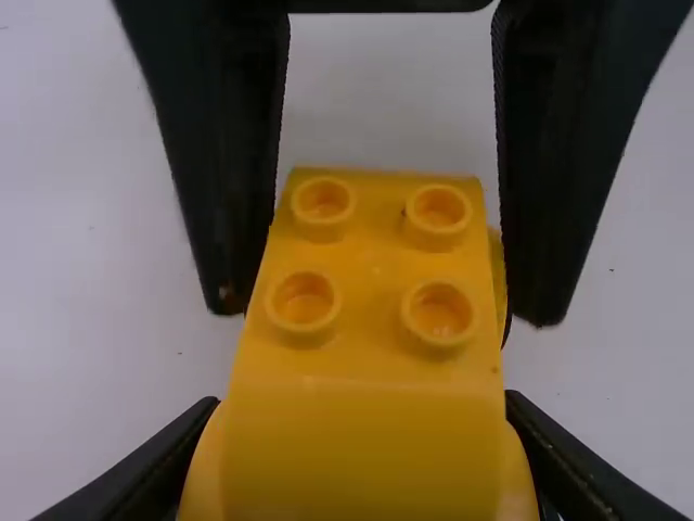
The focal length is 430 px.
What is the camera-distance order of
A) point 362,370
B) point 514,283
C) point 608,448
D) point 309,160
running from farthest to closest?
point 309,160
point 608,448
point 514,283
point 362,370

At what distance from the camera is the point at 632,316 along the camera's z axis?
0.387 ft

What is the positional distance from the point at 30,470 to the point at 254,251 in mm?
78

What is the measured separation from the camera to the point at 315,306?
0.054 m

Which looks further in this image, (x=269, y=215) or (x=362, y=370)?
(x=269, y=215)

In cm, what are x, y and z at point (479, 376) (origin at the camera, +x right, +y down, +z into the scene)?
(1.5, 1.3, 5.0)

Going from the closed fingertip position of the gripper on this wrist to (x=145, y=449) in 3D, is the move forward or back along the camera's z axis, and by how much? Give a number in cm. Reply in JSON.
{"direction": "back", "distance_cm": 2.9}

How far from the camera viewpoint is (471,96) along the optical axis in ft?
0.581

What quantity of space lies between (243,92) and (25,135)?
0.149 meters

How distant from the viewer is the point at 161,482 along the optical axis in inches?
2.40

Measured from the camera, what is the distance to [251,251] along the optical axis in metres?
0.072

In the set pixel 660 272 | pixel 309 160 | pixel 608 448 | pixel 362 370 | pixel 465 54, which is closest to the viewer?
pixel 362 370

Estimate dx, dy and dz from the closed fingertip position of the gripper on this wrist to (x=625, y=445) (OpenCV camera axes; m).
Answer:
(0.063, 0.008, 0.004)

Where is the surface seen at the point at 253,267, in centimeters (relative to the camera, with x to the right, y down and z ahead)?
(-1.8, 0.1, 7.3)

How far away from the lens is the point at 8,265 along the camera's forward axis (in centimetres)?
12.8

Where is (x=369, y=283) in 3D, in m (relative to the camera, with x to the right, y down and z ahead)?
(0.002, 0.003, 0.056)

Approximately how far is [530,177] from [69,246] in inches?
5.28

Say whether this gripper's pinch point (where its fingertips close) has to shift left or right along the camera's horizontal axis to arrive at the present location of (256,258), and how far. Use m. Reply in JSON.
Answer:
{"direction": "left", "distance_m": 0.018}

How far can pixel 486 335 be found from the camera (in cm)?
5.2

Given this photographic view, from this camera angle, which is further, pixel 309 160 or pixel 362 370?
pixel 309 160

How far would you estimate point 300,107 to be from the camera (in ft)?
0.565

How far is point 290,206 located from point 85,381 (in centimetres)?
8.3

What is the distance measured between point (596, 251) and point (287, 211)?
108 millimetres

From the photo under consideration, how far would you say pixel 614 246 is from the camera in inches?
5.19

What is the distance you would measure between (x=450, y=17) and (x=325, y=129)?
0.109 meters

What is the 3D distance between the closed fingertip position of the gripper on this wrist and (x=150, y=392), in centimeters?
5.3
